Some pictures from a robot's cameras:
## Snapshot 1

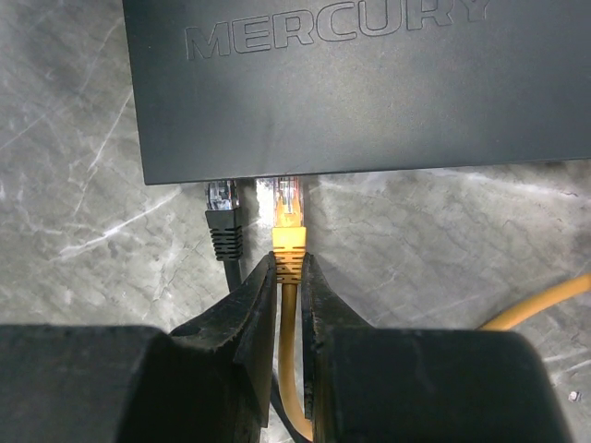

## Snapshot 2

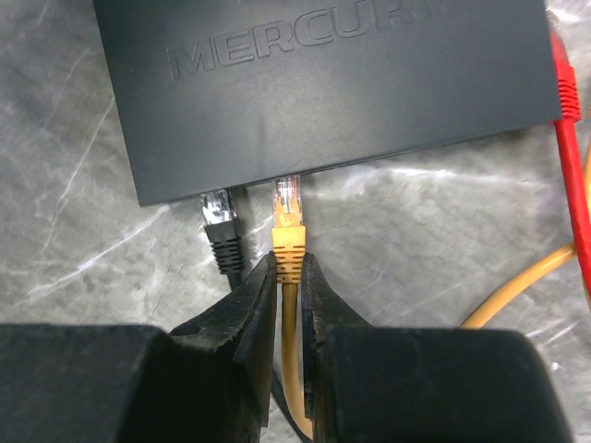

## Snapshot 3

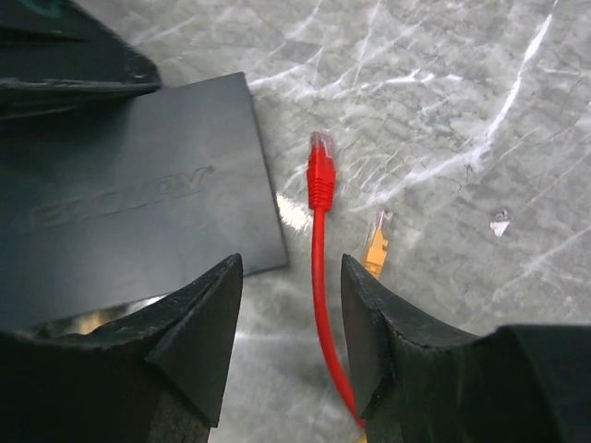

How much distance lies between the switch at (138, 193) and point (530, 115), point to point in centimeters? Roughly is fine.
~21 centimeters
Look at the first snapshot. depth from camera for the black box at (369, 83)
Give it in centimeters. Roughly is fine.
~12 centimeters
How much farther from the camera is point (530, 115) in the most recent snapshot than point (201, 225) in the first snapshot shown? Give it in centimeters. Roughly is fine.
3 centimeters
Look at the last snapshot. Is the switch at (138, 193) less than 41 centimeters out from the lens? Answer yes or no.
yes
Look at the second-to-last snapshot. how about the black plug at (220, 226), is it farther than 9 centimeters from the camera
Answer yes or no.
yes
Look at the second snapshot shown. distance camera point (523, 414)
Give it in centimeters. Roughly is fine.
~3 centimeters
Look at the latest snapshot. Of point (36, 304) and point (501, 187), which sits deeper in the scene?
point (501, 187)
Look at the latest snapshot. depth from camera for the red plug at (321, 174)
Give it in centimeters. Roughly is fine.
~18 centimeters
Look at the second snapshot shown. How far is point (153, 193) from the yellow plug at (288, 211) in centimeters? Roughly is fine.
~5 centimeters
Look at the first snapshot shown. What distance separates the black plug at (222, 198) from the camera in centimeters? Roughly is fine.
~15 centimeters
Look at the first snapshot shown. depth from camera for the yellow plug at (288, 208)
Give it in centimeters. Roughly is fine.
~14 centimeters
